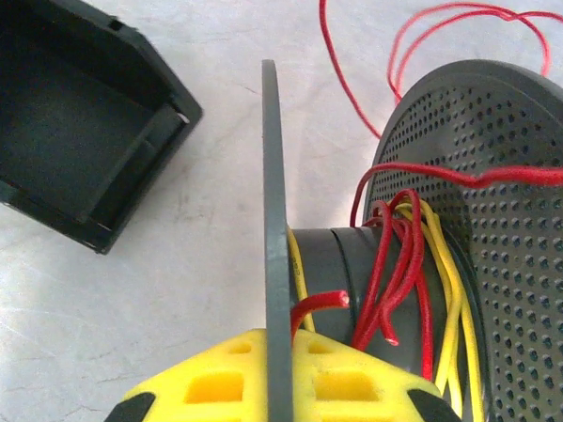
depth from camera for the spot at <397, 381>
Tell me briefly.
About 67 mm.
How far into the scene is the spot at <140, 241>, counting from the camera? Answer in a sentence.
Its depth is about 263 mm.
Which is nearest the camera out of the spot at <109, 46> and the spot at <514, 204>? Answer in a sentence.
The closer one is the spot at <514, 204>.
I'm trying to figure out if the spot at <454, 307> or the spot at <142, 14> is closer to the camera. Which? Tell me briefly.
Should be the spot at <454, 307>.
